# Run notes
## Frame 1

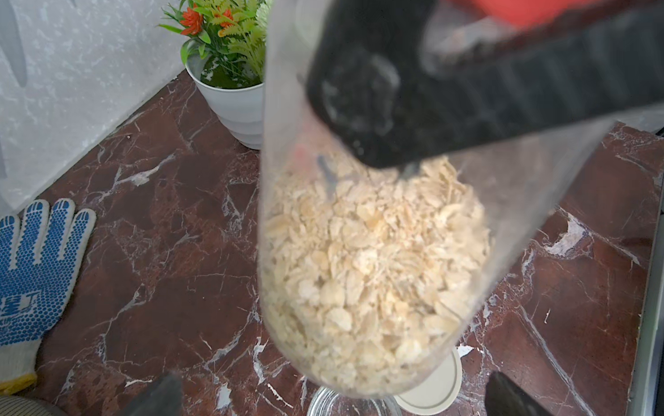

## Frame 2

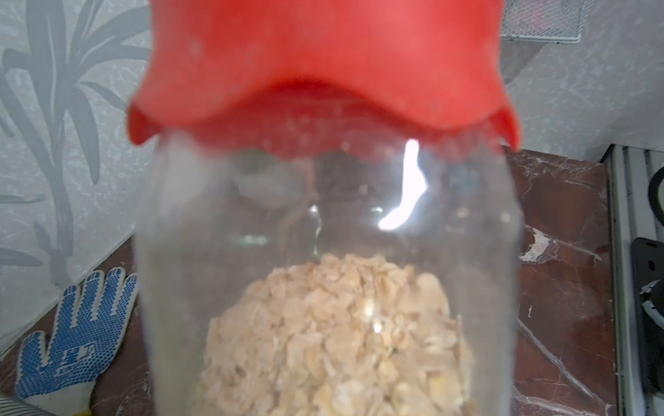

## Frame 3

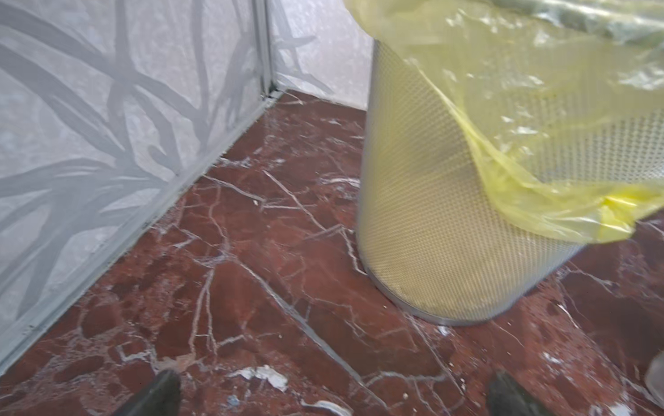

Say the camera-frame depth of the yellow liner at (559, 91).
0.125 m
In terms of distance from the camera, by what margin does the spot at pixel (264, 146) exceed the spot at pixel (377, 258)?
0.179 m
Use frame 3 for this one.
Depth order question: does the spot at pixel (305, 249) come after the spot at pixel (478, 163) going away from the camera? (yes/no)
yes
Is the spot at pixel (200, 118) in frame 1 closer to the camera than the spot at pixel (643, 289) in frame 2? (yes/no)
no
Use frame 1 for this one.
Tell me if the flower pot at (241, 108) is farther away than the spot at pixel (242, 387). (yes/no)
yes
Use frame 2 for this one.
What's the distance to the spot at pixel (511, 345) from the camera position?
0.347 m
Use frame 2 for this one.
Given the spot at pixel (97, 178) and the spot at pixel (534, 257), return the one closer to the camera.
the spot at pixel (534, 257)
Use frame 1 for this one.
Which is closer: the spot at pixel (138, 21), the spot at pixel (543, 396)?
the spot at pixel (543, 396)
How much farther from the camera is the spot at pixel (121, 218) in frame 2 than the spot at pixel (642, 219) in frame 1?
0.189 m
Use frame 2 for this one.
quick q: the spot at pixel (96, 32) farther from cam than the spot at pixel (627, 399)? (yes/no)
yes
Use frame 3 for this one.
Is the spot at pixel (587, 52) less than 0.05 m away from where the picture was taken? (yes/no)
no
